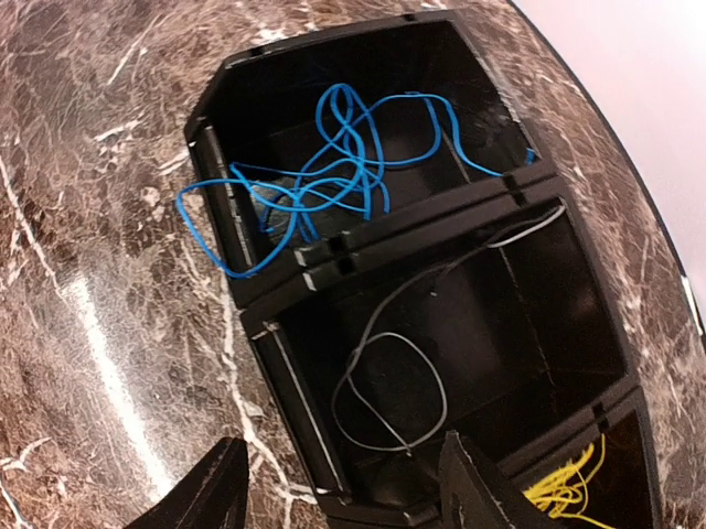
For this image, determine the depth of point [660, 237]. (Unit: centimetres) In camera coordinates, point [660, 237] has a depth of 25.8 centimetres.
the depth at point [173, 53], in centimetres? The z-distance from the camera to point [173, 53] is 25.8 centimetres.
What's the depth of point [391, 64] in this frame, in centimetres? The z-distance from the camera to point [391, 64] is 21.3 centimetres.
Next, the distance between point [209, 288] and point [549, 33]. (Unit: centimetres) The distance from point [209, 288] to point [549, 33] is 40.4 centimetres.
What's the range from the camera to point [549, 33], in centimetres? Measured from the camera, point [549, 33] is 30.5 centimetres away.
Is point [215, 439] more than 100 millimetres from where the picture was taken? Yep.
